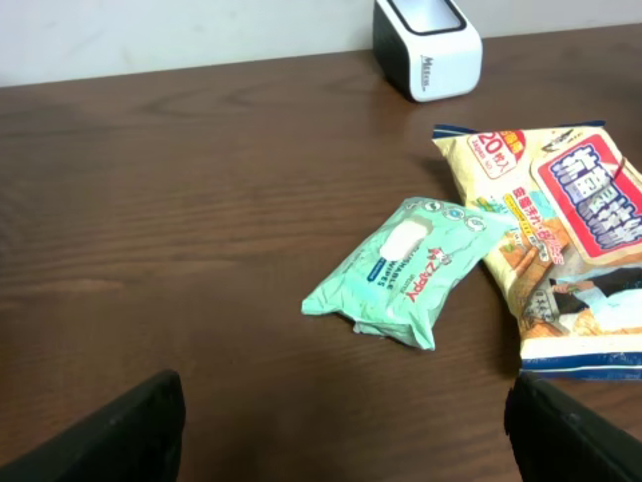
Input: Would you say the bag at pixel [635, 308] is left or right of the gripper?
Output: right
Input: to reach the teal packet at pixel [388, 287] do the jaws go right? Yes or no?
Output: yes
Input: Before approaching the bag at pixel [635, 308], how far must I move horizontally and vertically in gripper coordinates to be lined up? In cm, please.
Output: right 14.2 cm, down 4.8 cm
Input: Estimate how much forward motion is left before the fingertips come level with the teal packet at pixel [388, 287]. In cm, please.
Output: 14.0 cm
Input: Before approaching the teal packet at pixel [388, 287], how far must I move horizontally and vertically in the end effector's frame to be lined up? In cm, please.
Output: right 2.7 cm, down 5.9 cm
